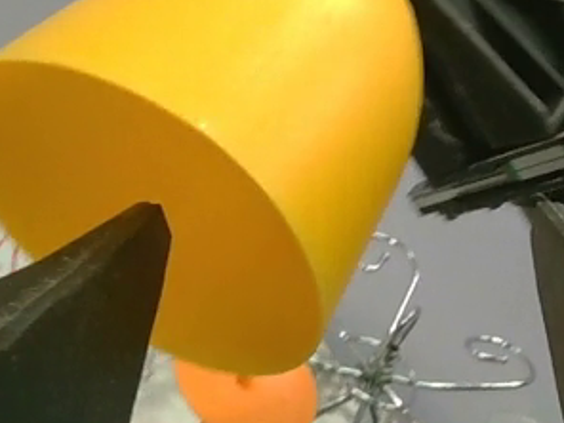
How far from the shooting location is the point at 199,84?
13.2 cm

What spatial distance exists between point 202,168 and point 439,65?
10.9cm

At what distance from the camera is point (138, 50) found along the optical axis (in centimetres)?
13.6

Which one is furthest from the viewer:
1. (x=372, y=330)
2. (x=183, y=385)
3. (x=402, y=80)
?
(x=372, y=330)

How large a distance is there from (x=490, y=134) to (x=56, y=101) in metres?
0.130

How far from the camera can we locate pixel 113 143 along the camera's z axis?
14.3 cm

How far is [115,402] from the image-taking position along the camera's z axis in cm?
13.0

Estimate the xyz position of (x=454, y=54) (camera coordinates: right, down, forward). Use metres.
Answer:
(0.051, -0.046, 0.212)

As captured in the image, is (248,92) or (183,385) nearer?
(248,92)

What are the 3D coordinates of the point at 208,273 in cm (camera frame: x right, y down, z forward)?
(-1.4, 1.2, 15.6)

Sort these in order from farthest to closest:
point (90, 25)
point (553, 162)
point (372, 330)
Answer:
point (372, 330) > point (553, 162) > point (90, 25)

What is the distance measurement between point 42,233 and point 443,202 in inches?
5.22

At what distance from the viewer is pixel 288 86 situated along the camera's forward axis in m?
0.138

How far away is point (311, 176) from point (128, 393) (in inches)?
1.91

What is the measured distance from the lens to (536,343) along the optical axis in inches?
34.01

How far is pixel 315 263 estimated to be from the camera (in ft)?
0.455

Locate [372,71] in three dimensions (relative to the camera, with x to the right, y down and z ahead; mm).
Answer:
(19, -30, 156)

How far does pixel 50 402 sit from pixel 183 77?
57mm

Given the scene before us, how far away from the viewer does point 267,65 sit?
5.42 inches

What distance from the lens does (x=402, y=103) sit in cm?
16.5

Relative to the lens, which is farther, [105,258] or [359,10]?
[359,10]

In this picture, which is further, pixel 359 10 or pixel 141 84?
pixel 359 10

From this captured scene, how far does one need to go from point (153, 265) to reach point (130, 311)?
15mm
